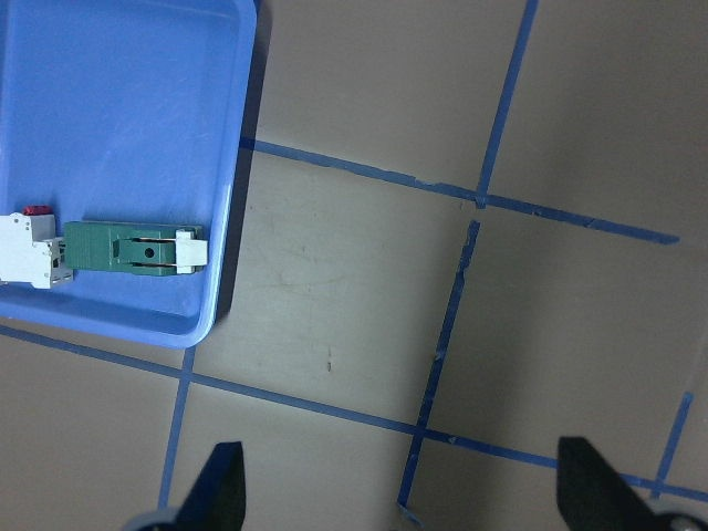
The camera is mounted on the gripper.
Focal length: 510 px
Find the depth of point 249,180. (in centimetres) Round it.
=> around 48 cm
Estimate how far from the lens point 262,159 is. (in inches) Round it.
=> around 19 in
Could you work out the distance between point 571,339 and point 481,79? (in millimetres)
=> around 256 mm
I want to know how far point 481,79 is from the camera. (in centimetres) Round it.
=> around 46 cm
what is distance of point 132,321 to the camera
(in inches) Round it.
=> around 19 in
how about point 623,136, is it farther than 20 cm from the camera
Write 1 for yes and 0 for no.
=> 1
